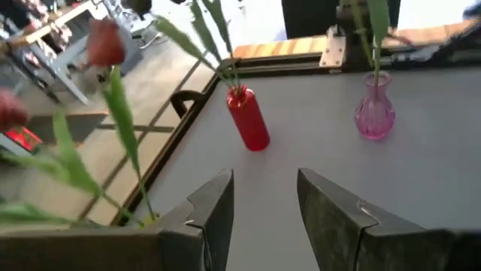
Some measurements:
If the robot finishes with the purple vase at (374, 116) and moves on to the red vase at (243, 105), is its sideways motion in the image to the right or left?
left
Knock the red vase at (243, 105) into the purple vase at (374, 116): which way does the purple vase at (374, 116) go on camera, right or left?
right
